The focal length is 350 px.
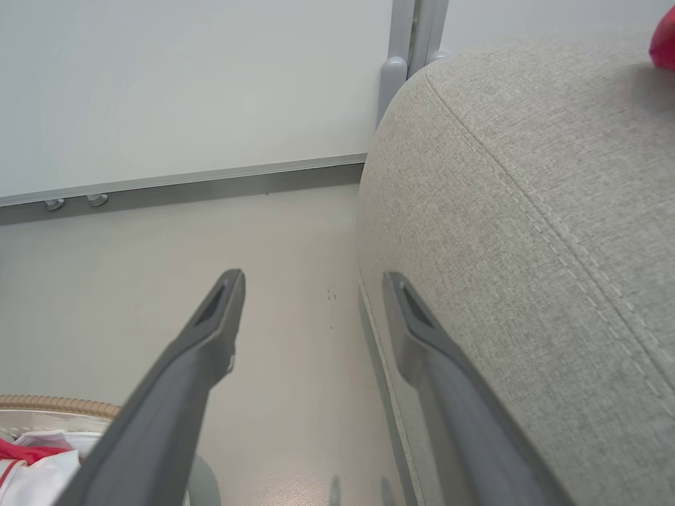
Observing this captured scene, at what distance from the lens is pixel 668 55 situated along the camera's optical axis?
0.602 ft

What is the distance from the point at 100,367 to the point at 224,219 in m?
0.31

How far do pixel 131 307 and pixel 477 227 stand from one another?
51.1 centimetres

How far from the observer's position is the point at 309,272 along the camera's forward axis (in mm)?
548

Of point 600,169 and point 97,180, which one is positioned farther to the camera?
point 97,180

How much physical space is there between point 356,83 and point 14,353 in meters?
0.66

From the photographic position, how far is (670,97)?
0.18m

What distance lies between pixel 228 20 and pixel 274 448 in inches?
21.32

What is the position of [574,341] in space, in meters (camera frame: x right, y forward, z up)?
(0.088, 0.137, -0.033)

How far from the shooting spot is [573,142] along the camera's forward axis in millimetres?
177

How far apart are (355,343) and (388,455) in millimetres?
136

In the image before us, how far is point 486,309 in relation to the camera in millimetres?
170

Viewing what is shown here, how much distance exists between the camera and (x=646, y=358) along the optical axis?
0.398 feet

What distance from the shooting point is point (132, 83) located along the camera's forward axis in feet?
1.55

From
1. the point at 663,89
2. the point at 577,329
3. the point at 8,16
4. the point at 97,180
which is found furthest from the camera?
the point at 97,180

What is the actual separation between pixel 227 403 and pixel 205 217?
353 millimetres

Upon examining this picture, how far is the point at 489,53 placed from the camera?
254mm

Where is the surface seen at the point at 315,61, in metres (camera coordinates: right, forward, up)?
(-0.032, 0.504, 0.282)

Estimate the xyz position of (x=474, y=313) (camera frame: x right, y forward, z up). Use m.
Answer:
(0.066, 0.175, -0.029)

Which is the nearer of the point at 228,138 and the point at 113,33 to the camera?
the point at 113,33

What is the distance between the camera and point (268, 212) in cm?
64.0

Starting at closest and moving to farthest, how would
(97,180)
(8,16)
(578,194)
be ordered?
(578,194), (8,16), (97,180)
